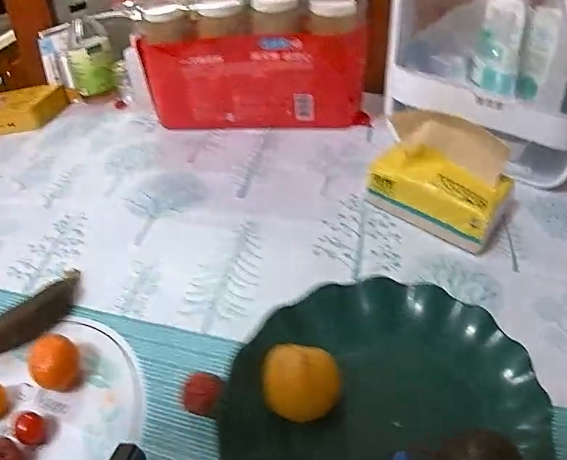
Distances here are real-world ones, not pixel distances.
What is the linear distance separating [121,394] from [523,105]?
0.499m

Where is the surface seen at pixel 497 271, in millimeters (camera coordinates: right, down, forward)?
(209, 32, 398)

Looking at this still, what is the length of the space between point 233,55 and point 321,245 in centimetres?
27.2

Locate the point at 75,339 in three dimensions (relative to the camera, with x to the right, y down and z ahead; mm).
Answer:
(-185, 90, 353)

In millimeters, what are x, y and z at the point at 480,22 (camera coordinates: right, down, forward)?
(241, -274, 475)

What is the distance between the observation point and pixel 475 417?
0.915 feet

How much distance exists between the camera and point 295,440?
274 millimetres

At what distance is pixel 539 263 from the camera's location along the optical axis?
1.335ft

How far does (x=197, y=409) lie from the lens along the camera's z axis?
28.4 centimetres

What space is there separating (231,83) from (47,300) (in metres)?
0.349

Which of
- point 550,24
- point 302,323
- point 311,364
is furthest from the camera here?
point 550,24

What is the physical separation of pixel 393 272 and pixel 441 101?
0.723ft

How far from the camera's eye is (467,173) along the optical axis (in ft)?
1.365

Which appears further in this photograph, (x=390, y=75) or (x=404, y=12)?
(x=390, y=75)

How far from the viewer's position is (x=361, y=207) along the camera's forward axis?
47.0 centimetres

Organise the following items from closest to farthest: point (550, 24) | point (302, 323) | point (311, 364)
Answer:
point (311, 364)
point (302, 323)
point (550, 24)

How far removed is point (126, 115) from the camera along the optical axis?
0.686 metres

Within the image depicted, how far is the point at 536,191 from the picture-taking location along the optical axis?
501mm

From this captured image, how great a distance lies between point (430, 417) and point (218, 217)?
0.291 m

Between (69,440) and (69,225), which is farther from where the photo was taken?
(69,225)

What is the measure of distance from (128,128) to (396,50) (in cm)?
40.3

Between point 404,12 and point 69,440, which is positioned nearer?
point 69,440

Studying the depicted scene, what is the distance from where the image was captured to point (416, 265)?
1.331 ft
